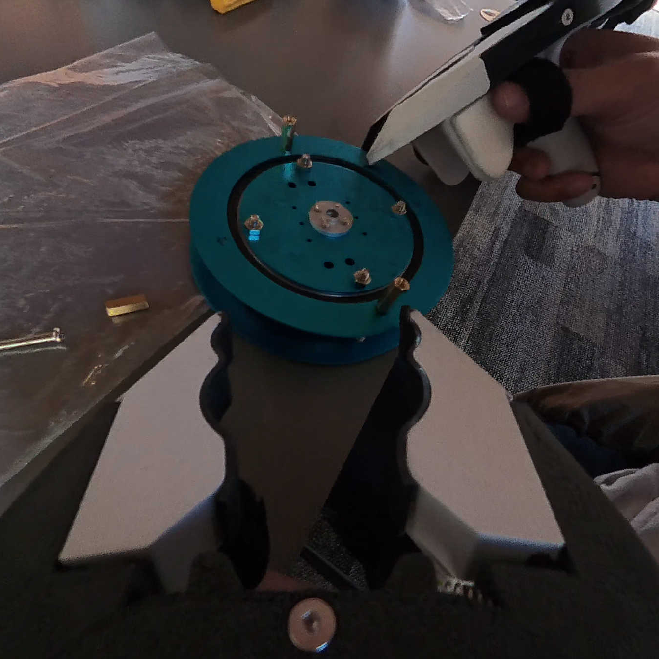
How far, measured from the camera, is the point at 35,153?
7.76 inches

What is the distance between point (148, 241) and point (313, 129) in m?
0.14

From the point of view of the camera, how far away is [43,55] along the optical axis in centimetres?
23.9

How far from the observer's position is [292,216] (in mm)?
180

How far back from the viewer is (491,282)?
1.35 metres

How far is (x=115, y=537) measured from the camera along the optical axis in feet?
0.20

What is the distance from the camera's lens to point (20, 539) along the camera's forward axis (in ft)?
0.20

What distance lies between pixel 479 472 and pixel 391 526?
78 mm

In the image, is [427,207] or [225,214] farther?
[427,207]

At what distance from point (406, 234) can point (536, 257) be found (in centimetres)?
149.0

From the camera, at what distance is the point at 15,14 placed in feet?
0.83

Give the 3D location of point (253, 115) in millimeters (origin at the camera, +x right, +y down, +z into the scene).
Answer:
(-47, -133, 253)

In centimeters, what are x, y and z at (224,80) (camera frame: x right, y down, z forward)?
(-6.8, -16.2, 26.5)

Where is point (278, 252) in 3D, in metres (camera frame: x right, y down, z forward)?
(-0.021, -0.032, 0.167)

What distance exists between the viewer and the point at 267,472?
0.14m

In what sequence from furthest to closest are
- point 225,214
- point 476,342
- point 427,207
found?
1. point 476,342
2. point 427,207
3. point 225,214

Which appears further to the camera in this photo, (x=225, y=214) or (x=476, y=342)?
(x=476, y=342)

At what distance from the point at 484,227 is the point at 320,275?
1500 mm

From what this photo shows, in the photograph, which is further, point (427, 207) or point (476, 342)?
point (476, 342)

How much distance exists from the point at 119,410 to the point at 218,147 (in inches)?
7.45

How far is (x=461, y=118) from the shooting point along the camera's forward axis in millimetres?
199

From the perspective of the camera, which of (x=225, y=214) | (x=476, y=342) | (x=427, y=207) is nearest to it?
(x=225, y=214)

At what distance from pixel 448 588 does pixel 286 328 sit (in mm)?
113
